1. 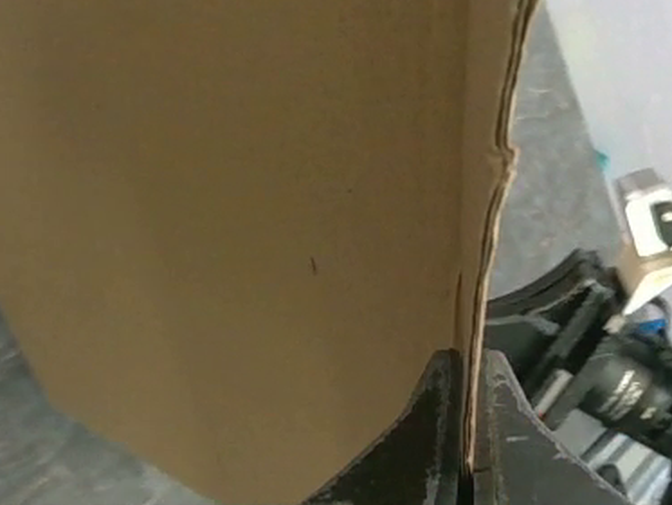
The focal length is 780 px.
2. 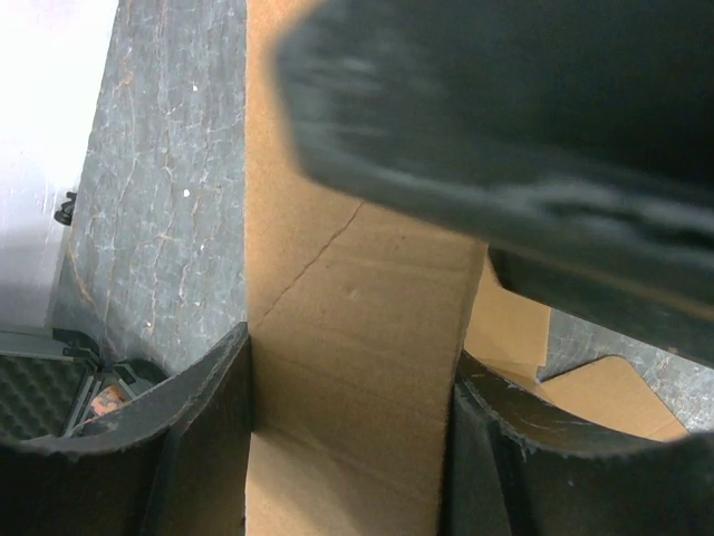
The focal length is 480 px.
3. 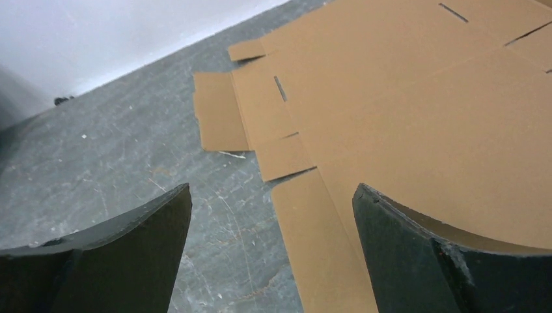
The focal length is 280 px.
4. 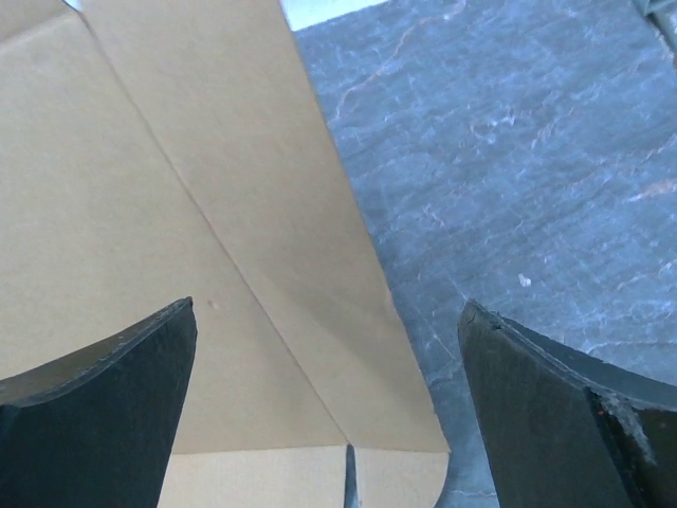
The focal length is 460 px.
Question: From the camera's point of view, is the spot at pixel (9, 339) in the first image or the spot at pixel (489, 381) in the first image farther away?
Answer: spot at pixel (9, 339) in the first image

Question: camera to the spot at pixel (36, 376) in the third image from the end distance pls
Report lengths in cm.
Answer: 47.4

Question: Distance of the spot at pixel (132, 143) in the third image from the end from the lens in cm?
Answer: 48.8

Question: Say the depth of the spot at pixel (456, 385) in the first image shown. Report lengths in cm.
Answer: 12.3

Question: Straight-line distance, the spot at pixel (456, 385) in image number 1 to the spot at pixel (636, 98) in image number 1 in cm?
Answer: 69.6

